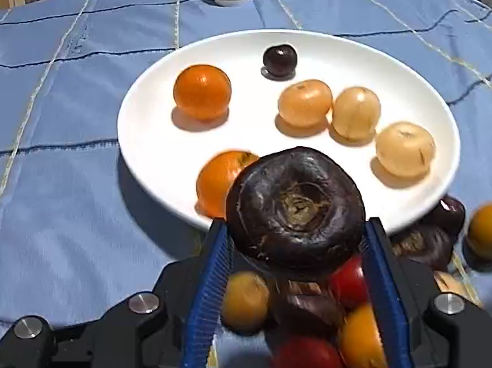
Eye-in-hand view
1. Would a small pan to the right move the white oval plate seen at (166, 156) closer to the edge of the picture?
yes
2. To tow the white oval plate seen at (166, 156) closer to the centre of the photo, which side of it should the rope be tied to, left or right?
right
